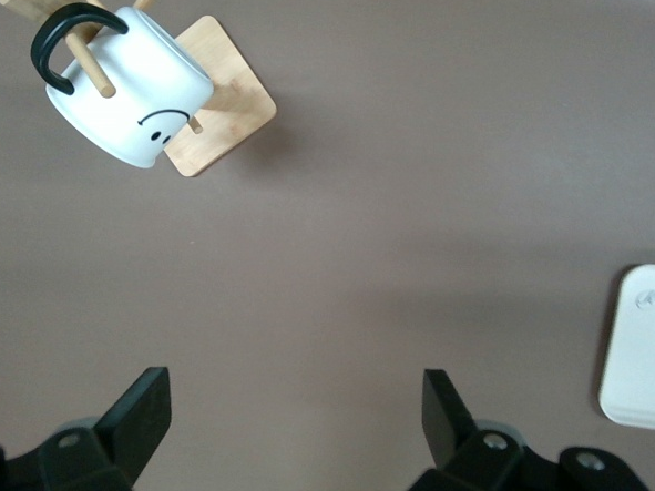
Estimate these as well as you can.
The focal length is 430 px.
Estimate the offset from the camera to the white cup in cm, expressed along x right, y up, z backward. (-11.7, 10.5, -30.7)
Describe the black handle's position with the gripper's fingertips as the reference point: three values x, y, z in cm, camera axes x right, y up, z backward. (-14.9, 19.8, -10.5)
